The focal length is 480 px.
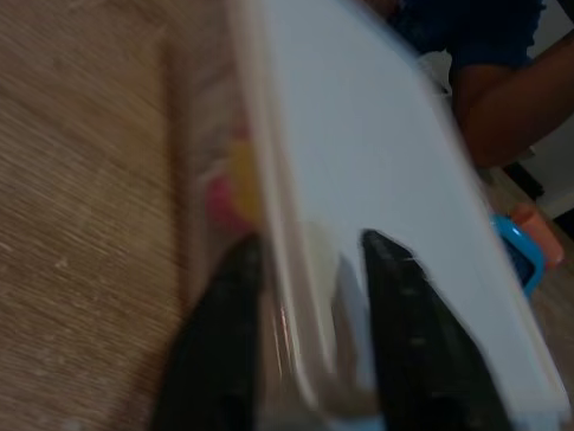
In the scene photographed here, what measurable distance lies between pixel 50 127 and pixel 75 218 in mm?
36

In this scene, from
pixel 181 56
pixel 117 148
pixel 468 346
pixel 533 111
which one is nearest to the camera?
pixel 468 346

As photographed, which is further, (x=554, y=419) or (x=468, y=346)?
(x=554, y=419)

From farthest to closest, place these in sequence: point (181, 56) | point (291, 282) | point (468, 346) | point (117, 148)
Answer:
point (181, 56)
point (117, 148)
point (291, 282)
point (468, 346)

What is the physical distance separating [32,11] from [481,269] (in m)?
0.205

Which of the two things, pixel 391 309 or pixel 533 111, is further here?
pixel 533 111

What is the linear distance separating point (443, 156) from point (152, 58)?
0.149 meters

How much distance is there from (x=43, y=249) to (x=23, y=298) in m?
0.016

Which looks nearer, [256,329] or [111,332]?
[256,329]

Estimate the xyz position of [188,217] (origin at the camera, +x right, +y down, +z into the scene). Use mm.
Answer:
(-37, 1, 181)

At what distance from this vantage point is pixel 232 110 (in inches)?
5.64

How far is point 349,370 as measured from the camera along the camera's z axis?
4.13 inches

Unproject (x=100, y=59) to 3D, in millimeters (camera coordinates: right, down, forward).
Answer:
(-77, -65, 197)

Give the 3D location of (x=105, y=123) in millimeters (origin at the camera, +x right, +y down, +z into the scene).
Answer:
(-67, -34, 178)

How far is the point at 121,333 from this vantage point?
5.33 inches

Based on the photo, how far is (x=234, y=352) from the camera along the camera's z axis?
7.6 centimetres

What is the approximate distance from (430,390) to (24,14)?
0.190m

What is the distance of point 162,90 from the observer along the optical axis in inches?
8.55

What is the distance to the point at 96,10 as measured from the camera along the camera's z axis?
21.4cm

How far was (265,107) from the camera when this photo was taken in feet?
0.444

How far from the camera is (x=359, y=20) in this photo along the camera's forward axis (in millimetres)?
247

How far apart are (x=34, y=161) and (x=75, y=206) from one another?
0.060 feet

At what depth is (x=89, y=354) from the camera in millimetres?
126
